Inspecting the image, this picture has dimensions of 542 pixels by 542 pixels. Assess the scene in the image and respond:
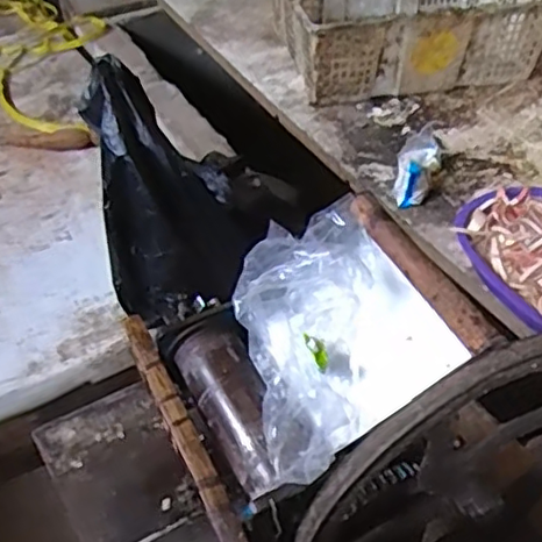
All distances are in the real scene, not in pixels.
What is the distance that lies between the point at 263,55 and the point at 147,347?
36.27 inches

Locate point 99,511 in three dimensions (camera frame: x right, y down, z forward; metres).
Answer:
(-0.173, 0.241, 0.732)

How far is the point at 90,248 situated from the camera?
1.026m

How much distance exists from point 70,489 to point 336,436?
0.372 metres

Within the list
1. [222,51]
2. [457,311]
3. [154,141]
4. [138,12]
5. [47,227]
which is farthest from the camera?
[138,12]

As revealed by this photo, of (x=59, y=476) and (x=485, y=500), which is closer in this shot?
(x=485, y=500)

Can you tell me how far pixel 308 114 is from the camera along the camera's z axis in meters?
1.228

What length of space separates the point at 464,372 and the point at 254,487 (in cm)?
17.8

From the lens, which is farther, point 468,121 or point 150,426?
point 468,121

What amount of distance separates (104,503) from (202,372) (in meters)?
0.263

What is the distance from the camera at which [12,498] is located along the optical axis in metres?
1.304

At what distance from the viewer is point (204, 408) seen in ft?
1.798

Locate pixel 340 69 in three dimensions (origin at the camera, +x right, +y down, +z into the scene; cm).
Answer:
(11.8, -34.5, 119.9)

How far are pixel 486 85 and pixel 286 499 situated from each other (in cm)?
103.4

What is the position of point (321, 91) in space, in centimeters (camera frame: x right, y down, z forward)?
(8.8, -31.4, 122.8)

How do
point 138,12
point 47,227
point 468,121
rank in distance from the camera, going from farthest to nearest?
point 138,12 → point 468,121 → point 47,227

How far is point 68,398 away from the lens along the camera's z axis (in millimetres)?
892

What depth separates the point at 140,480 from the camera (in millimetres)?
755

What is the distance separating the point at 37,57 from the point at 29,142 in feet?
1.105

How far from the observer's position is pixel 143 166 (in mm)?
842

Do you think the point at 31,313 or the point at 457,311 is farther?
the point at 31,313

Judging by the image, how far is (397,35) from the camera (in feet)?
3.831

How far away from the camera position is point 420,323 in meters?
0.578
